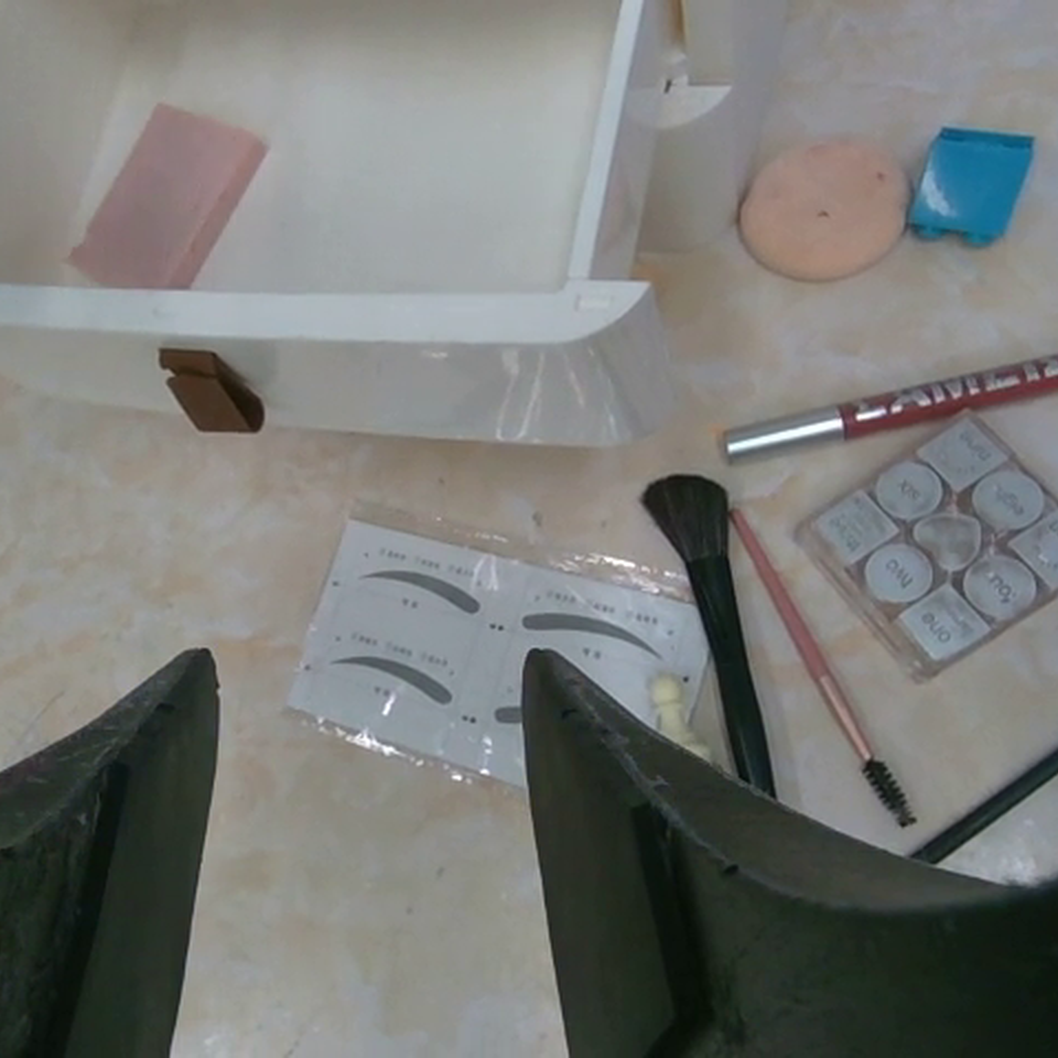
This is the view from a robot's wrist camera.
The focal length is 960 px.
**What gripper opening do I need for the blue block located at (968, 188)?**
~31 millimeters

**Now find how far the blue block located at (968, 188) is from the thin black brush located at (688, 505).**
~146 millimeters

